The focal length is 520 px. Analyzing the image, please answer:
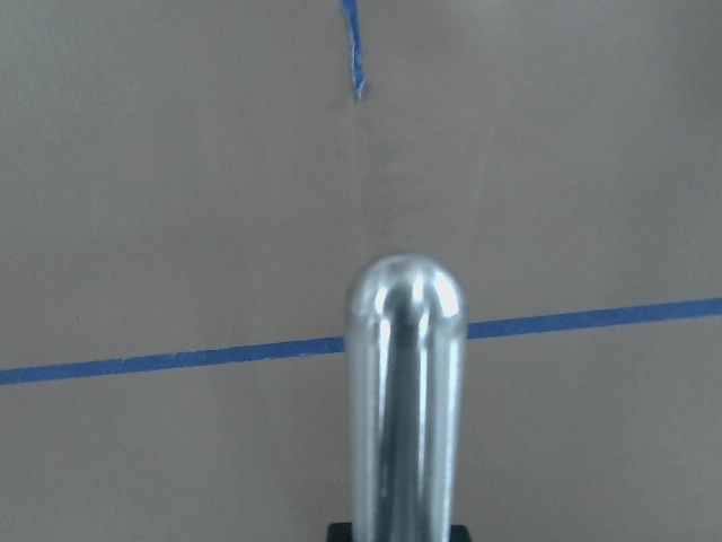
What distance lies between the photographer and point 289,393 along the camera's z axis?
0.327 meters

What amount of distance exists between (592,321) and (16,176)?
37.7cm

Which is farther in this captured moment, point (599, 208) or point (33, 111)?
point (33, 111)

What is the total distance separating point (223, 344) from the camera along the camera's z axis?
1.087 feet

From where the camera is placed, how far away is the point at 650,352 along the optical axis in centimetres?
30.6

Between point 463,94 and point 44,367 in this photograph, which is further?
point 44,367

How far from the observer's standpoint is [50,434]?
343mm

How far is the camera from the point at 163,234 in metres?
0.335

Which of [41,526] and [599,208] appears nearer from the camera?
[599,208]

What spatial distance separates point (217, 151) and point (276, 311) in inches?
4.22

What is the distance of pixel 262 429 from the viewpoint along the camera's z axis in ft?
1.078

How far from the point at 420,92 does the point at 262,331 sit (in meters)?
0.176

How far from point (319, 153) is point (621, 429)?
0.244 m

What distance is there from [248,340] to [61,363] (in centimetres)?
12.7

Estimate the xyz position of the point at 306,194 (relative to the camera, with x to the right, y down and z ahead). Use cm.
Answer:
(-3.4, -4.9, 32.6)

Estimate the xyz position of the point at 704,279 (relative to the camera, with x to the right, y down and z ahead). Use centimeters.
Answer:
(19.8, 0.3, 30.3)

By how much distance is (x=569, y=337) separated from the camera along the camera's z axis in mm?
311

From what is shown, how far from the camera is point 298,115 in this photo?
326mm

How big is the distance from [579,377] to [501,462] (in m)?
0.069

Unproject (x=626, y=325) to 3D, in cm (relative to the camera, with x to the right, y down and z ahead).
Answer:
(15.5, 3.0, 30.7)

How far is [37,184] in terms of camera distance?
1.127 feet
